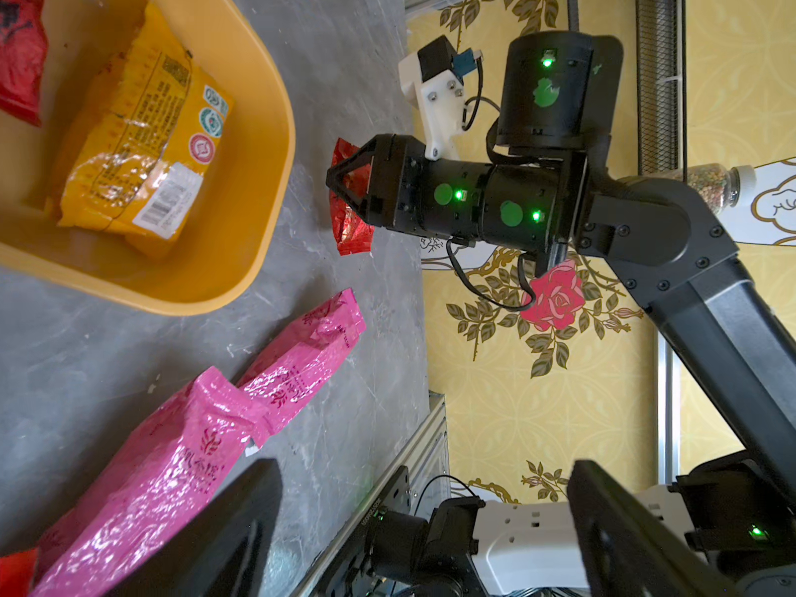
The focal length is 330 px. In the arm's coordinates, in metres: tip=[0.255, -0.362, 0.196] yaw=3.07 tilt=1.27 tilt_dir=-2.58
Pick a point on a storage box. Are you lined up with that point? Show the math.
Storage box: pixel (259, 170)
Going straight down, the gripper lands at: (57, 420)
Error right in the image ~ 0.061 m
Error up in the image ~ 0.139 m
Image right, in the arm's axes = (cos(yaw), sin(yaw)) = (cos(3.07), sin(3.07)) = (-0.997, 0.072)
Image up, in the arm's axes = (-sin(yaw), cos(yaw)) = (-0.072, -0.997)
Move = error right * image right + error up * image up = 0.061 * (-0.997, 0.072) + 0.139 * (-0.072, -0.997) = (-0.071, -0.134) m
New position = tip + move = (0.255, -0.362) + (-0.071, -0.134) = (0.184, -0.496) m
Distance to move = sqrt((-0.071)**2 + (-0.134)**2) = 0.152 m
Lined up (within 0.02 m)? 0.152 >= 0.02, so no
